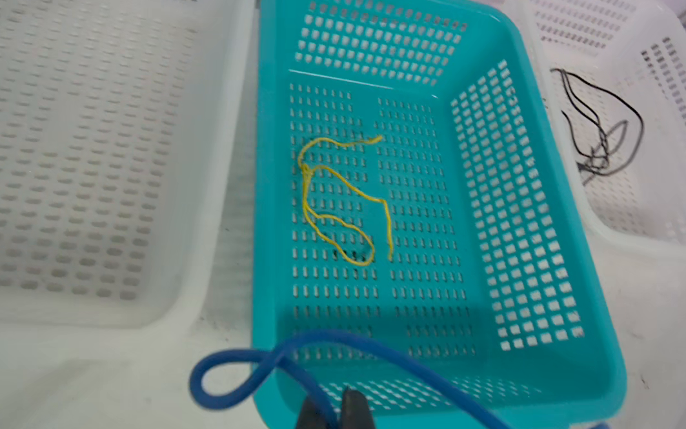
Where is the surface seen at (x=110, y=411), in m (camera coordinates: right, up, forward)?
(-0.155, -0.121, 0.299)

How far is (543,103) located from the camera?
397 millimetres

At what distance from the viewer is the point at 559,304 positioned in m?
0.355

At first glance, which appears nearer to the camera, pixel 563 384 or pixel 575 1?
pixel 563 384

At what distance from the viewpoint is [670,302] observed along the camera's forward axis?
0.512 m

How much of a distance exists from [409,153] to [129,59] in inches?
11.18

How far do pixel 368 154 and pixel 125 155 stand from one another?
222 mm

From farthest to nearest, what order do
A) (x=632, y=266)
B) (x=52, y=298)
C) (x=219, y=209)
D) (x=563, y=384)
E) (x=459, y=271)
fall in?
(x=632, y=266)
(x=459, y=271)
(x=563, y=384)
(x=52, y=298)
(x=219, y=209)

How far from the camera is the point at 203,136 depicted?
0.305 meters

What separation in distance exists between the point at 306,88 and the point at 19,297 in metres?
0.291

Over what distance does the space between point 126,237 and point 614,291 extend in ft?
1.607

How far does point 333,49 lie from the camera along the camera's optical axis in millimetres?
432

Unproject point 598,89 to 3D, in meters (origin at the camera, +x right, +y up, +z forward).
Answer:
(0.362, 0.168, 0.611)

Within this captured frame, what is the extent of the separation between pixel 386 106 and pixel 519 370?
26.9 cm

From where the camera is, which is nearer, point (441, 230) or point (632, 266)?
point (441, 230)

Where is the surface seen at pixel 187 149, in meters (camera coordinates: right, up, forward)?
(-0.129, 0.051, 0.355)

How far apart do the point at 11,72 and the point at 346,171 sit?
0.294 meters

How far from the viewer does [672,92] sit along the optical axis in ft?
1.790

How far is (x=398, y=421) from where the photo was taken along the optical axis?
0.829 ft

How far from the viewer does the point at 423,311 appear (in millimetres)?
400

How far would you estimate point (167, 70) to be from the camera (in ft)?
1.287

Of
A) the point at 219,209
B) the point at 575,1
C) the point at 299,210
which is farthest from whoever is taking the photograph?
the point at 575,1
